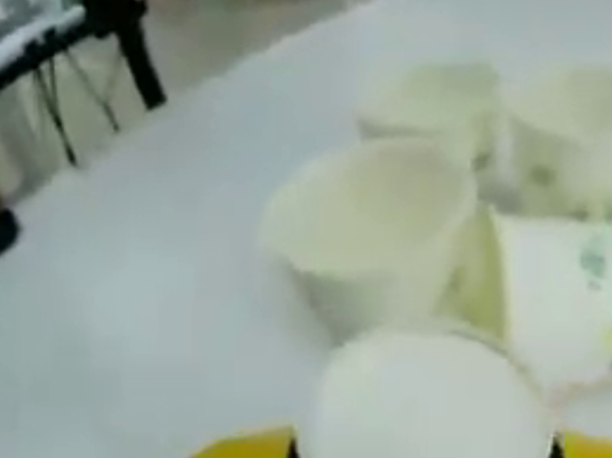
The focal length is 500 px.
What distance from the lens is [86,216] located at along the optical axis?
420 millimetres

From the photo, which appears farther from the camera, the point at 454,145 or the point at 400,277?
the point at 454,145

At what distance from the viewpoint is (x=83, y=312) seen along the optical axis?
0.310 metres

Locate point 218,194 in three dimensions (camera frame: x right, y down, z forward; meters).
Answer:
(-0.066, -0.025, 0.370)

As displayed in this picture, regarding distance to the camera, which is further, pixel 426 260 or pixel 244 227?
pixel 244 227

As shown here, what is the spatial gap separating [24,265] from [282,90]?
0.302 meters

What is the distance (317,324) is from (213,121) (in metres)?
0.308

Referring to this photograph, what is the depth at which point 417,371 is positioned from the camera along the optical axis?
0.101 metres

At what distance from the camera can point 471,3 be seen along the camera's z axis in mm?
596

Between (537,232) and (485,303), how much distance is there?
3.0 cm

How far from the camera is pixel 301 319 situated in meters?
0.246

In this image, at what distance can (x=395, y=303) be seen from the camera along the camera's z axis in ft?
0.467

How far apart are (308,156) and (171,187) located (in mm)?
119

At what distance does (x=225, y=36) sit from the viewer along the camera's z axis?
4.100 m

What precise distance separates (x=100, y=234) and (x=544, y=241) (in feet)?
1.111

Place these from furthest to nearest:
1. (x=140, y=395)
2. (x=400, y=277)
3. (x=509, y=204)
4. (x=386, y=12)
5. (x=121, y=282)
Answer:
(x=386, y=12) > (x=121, y=282) > (x=509, y=204) > (x=140, y=395) > (x=400, y=277)

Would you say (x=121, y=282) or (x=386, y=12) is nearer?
(x=121, y=282)

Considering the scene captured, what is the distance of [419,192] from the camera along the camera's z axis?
0.538 feet

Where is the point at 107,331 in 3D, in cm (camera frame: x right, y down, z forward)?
(-12.3, 6.1, 28.6)

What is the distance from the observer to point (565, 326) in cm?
13.9

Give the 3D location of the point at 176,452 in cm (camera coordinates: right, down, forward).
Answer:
(-6.3, 9.9, 20.6)

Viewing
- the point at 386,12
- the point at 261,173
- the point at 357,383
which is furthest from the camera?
the point at 386,12

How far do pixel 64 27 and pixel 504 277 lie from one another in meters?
0.506
